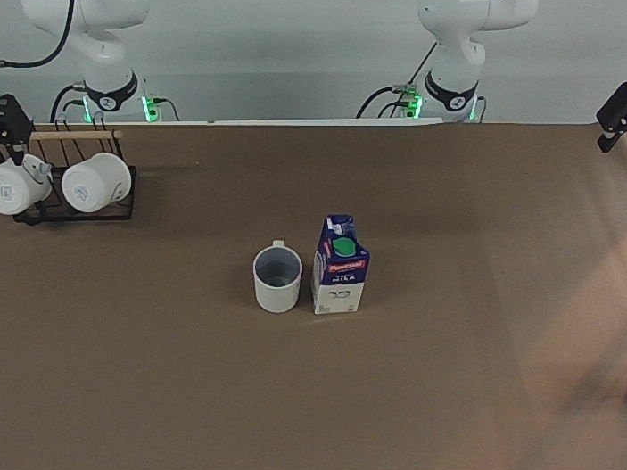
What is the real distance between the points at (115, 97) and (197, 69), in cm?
64.3
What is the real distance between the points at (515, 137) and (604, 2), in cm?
86.9
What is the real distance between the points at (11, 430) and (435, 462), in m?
0.652
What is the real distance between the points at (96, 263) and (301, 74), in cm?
115.1
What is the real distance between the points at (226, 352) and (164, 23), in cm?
120.3
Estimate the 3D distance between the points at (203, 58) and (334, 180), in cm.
90.9
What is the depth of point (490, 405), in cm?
88.0
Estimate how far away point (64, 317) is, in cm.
96.0
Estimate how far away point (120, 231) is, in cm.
107.1
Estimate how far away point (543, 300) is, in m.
0.991
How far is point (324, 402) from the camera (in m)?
0.879
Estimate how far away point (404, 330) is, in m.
0.957
